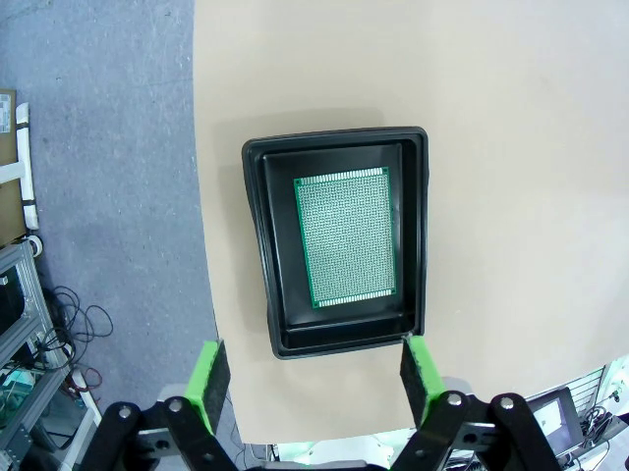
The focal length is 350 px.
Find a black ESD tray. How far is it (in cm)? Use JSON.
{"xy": [302, 331], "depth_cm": 31.9}
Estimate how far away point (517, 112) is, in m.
0.283
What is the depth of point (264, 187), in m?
0.269
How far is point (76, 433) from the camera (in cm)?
119.5
